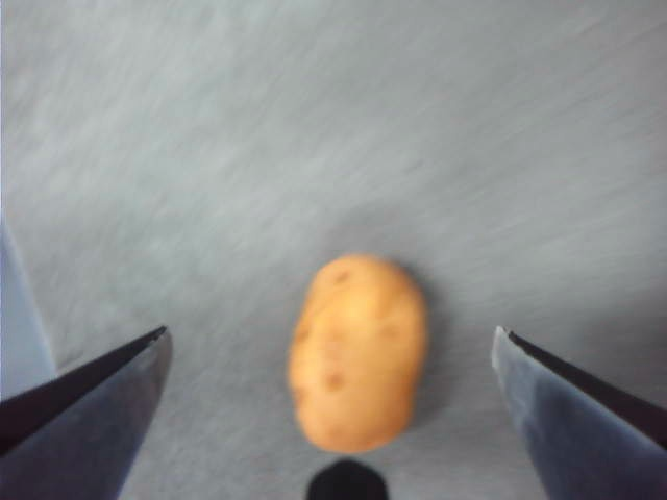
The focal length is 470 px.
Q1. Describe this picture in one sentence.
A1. A rounded, orange-yellow object that looks like a potato lies on a plain grey surface, with the dark tips of an open gripper showing at the lower left and right.

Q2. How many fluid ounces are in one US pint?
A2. 16 fluid ounces

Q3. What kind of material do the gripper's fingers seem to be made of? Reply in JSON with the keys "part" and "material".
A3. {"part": "gripper fingers", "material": "unclear, possibly dark plastic or rubber"}

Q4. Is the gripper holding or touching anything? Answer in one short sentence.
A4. No, its jaws are open and don't appear to be holding anything.

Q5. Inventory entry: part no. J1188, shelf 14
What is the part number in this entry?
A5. J1188

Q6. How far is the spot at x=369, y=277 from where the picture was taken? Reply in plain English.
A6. Maybe 22.1 cm.

